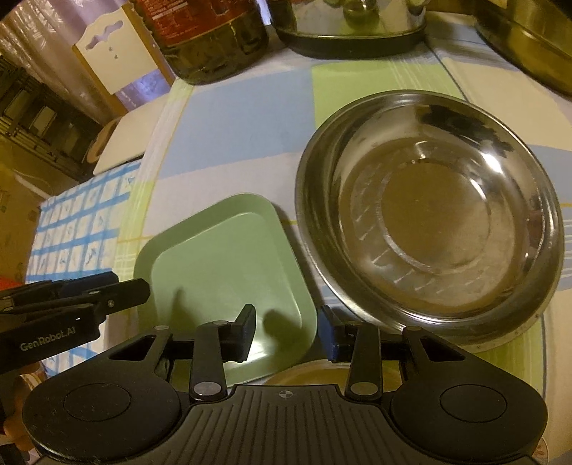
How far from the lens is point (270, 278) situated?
0.634 ft

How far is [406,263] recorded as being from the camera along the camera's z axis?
170mm

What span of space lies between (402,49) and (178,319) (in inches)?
15.46

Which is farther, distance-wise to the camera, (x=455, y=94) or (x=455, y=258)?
(x=455, y=94)

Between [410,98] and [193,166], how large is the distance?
0.725 feet

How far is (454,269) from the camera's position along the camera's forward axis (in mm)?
159

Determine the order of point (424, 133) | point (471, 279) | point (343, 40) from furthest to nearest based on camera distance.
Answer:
point (343, 40) > point (424, 133) > point (471, 279)

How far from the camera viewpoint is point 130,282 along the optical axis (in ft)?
0.547

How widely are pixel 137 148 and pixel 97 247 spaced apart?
0.434m

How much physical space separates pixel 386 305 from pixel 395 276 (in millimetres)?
26

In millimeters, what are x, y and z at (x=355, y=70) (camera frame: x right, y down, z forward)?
(83, -210, 260)

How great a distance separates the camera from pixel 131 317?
21.2cm

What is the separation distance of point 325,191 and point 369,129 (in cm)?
6.9

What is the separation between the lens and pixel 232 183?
0.236 metres

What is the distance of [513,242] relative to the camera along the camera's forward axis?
0.147m

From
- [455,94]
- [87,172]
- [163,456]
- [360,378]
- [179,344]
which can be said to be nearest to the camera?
[163,456]

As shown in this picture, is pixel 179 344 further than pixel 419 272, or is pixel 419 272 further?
pixel 419 272

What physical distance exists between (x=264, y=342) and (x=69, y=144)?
208.6 centimetres

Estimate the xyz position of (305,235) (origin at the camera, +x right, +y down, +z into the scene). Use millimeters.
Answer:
(12, -7, 161)

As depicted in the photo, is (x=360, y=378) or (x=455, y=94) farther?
(x=455, y=94)

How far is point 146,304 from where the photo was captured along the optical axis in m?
0.211

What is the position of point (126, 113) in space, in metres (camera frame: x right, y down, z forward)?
(-0.828, -0.695, 1.088)

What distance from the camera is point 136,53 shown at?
78.5cm
